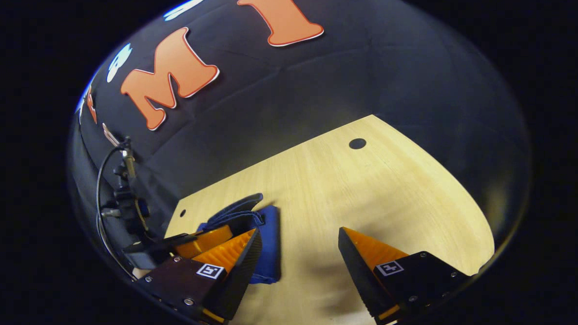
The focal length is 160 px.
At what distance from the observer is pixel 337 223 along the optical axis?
0.940 feet

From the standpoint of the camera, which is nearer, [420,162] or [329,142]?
[420,162]

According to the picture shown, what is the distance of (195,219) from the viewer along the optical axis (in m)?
0.564

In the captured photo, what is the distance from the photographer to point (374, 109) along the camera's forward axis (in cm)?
46.8

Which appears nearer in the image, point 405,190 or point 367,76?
point 405,190

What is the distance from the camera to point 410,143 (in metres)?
0.333

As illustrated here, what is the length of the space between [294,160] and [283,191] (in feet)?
0.456

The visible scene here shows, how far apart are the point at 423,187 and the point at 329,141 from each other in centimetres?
34.0

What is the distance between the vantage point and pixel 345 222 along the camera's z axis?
280mm

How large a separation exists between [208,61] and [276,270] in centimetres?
58.7

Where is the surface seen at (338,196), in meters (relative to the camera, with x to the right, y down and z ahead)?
(0.113, 0.087, 0.339)

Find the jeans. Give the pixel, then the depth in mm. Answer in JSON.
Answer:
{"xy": [270, 230], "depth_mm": 317}

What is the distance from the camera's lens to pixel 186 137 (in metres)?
0.484

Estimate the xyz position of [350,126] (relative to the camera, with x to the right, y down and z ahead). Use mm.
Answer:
(214, -145, 512)

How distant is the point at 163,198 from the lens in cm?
72.5

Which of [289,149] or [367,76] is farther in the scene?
[289,149]

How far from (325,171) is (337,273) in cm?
29.3

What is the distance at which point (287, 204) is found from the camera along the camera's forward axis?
1.290 ft
